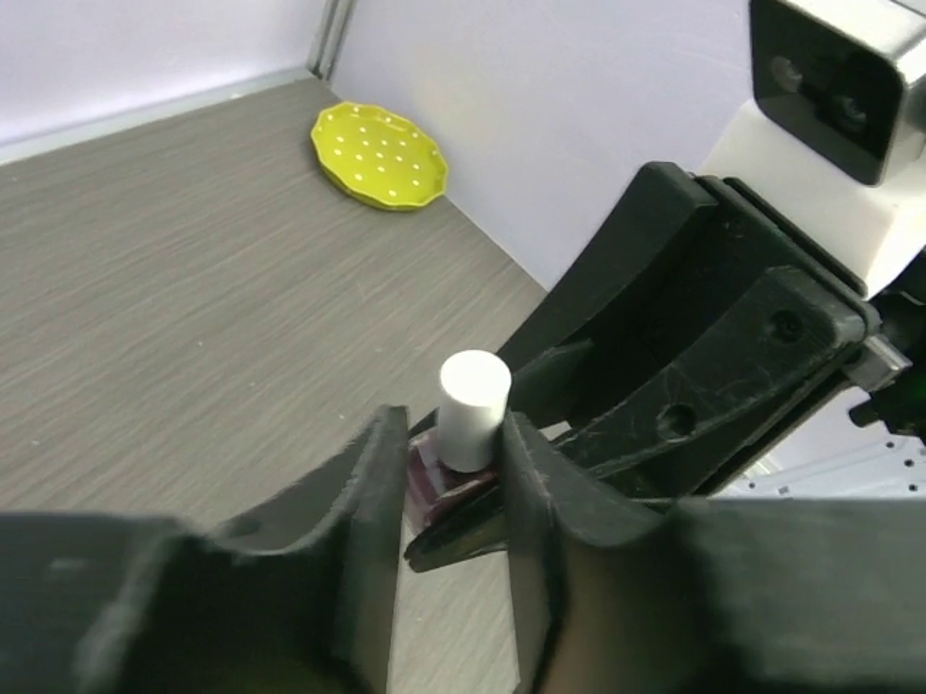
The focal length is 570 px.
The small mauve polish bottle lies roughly 0.01 m from the fingertips.
